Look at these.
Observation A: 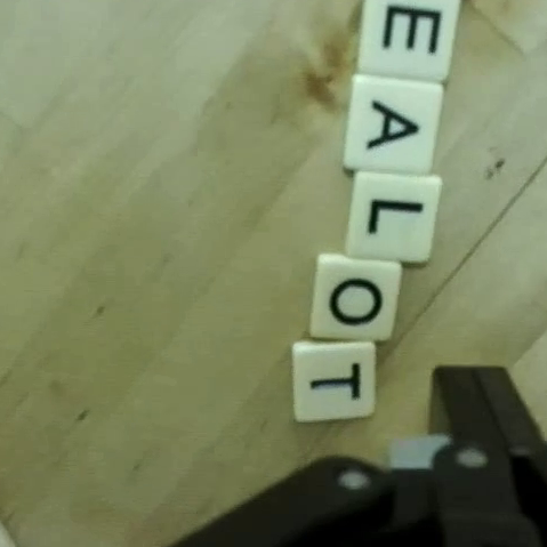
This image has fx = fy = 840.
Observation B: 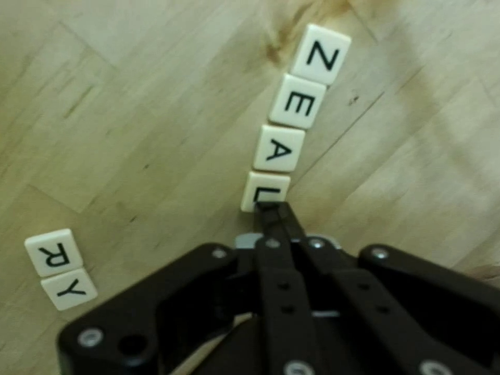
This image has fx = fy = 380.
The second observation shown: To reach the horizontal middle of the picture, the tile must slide right.
